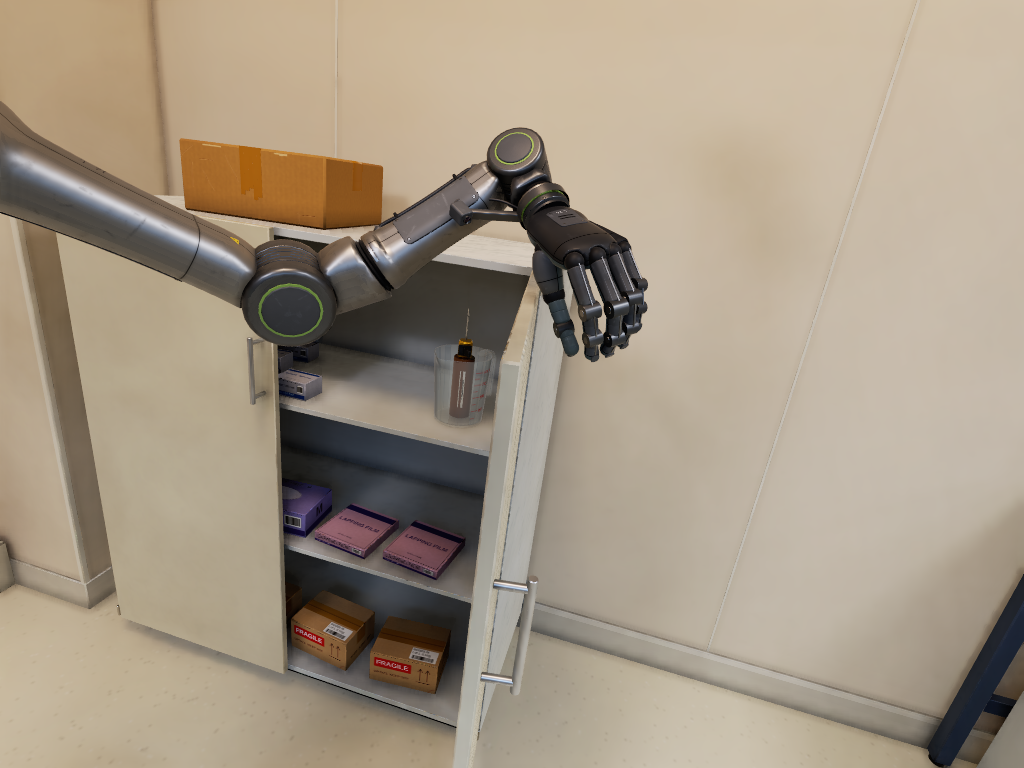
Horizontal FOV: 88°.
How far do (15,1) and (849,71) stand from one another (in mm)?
1652

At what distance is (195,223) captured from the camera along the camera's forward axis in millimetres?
564

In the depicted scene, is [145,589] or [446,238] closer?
[446,238]

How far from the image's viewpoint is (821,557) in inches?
52.13

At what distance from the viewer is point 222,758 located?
116.5 cm

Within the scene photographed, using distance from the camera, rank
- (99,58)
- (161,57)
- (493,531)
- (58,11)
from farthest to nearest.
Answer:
1. (161,57)
2. (99,58)
3. (58,11)
4. (493,531)

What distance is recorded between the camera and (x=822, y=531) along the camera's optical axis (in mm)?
1303

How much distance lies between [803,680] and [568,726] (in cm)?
65.8

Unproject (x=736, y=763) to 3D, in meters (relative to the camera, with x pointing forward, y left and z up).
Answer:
(1.297, -0.550, -0.930)

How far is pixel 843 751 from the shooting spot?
1.361 metres

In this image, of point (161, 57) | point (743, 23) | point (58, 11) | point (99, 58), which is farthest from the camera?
point (161, 57)

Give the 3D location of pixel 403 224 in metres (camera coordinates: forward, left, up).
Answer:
(0.650, 0.133, 0.196)

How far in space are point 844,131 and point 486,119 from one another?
0.742 meters

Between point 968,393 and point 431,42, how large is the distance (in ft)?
4.599

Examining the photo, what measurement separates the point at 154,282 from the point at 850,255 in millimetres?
1417

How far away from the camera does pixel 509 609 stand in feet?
4.299

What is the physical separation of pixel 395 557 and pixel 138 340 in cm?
70.8

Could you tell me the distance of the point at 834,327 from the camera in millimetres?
1159

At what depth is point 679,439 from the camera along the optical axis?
4.345 ft

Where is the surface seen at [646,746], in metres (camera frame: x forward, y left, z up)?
(1.310, -0.333, -0.897)

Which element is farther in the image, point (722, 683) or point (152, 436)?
point (722, 683)

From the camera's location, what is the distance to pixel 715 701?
1455mm

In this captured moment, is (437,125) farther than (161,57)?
No
